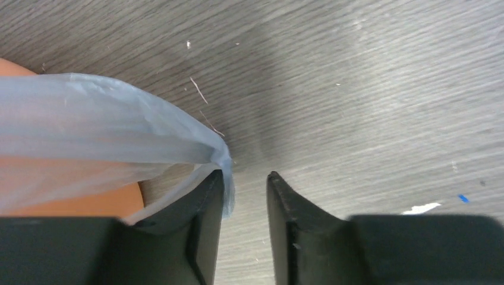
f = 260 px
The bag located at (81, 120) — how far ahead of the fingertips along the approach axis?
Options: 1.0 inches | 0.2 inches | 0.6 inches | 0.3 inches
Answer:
1.0 inches
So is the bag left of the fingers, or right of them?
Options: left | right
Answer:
left
